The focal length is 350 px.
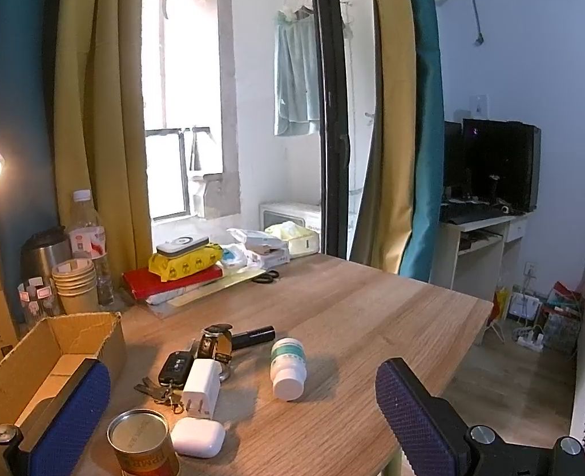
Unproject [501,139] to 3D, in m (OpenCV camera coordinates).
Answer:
(1.110, -0.521, 1.569)

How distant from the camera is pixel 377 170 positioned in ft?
4.15

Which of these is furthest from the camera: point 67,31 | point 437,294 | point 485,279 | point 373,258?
point 485,279

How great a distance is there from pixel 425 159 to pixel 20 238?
3.810 feet

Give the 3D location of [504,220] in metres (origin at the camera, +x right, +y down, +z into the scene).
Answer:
(0.962, -0.090, 1.382)

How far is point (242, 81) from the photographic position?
7.156ft

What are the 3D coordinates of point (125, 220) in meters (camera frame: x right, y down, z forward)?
(-0.320, -0.038, 0.628)

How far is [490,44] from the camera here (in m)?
1.66

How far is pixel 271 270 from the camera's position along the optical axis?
2.429ft

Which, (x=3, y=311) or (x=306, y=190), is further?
(x=306, y=190)

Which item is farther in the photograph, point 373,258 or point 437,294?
point 373,258

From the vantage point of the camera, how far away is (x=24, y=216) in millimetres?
469

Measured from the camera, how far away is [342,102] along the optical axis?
1.24 meters

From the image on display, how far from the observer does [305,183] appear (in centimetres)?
275.8

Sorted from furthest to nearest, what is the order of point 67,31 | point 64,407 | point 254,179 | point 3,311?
point 254,179
point 67,31
point 3,311
point 64,407

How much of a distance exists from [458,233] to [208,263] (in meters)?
0.94

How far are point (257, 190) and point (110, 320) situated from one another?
230.4 cm

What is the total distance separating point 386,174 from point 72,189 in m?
1.03

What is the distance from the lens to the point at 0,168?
28.9cm

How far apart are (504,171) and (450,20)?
3.448 feet

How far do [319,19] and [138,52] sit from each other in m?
0.86

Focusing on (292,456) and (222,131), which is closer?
(292,456)

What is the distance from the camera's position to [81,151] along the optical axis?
1.720 feet
